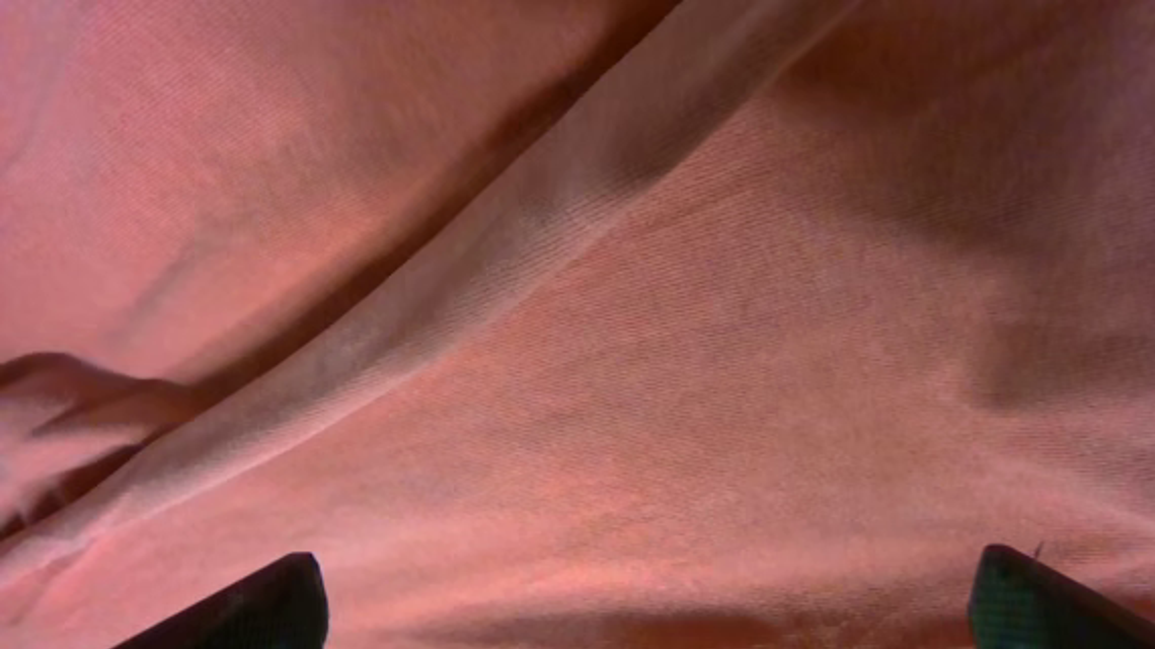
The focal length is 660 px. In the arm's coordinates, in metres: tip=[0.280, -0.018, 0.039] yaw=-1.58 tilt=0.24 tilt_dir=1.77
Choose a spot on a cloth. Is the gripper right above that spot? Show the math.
Cloth: at (633, 315)
Going straight down, the gripper lands at: (701, 415)
Gap right in the image ≈ -0.015 m
Gap up in the image ≈ 0.022 m
Image right, in the arm's axes = (cos(yaw), sin(yaw)) = (cos(-1.58), sin(-1.58)) = (-0.009, -1.000)
Image up, in the arm's axes = (-sin(yaw), cos(yaw)) = (1.000, -0.009)
Move = gap right × image right + gap up × image up = -0.015 × (-0.009, -1.000) + 0.022 × (1.000, -0.009) = (0.022, 0.015) m
New position = tip + move = (0.280, -0.018) + (0.022, 0.015) = (0.302, -0.003) m
Distance to move = √(0.022² + 0.015²) = 0.027 m
Lined up (within 0.02 m)? 0.027 ≥ 0.02, so no
